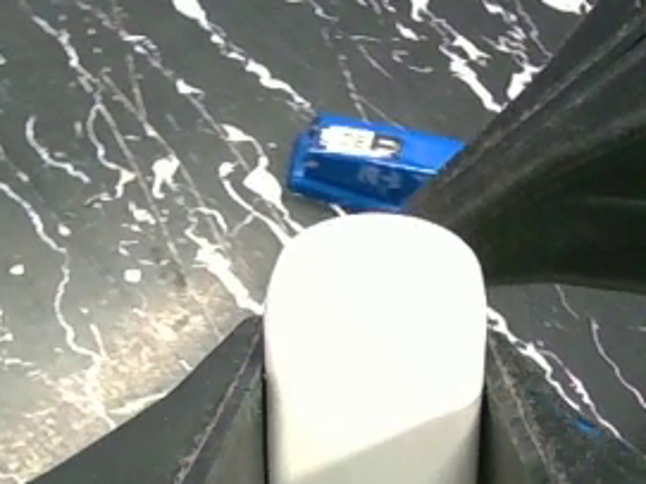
### i need the depth for the spot at (20, 447)
[m]
0.388 m

### Give me the depth of the spot at (344, 261). [m]
0.115 m

### How far back from the lens is the spot at (587, 461) in m?
0.088 m

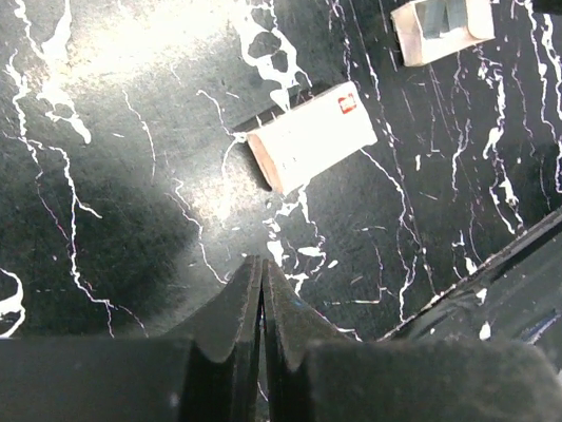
### i need the depth for the spot at (17, 204)
[m]
0.159 m

### Give me the depth of the spot at (55, 60). [m]
0.157 m

### How far back from the lens is the spot at (266, 194) in m?
0.205 m

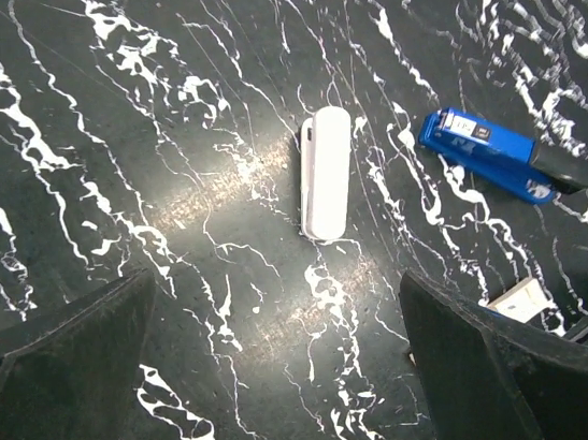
### i need the depth for the spot at (257, 303)
[m]
0.355 m

### Give me the depth of the spot at (53, 130). [m]
0.325 m

### How far back from the lens is the spot at (23, 433) in m?
0.072 m

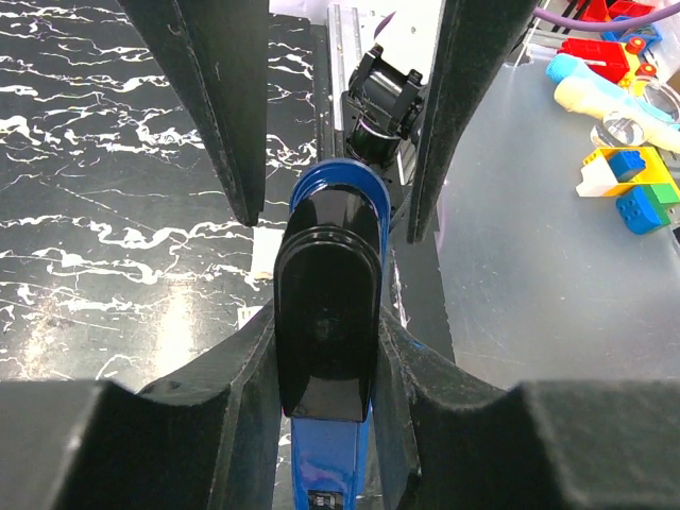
### i need the depth for the spot at (598, 250)
[m]
0.558 m

### Give me the depth of the spot at (519, 24). [m]
0.081 m

### How far back from the lens is the spot at (306, 51) in m?
0.608 m

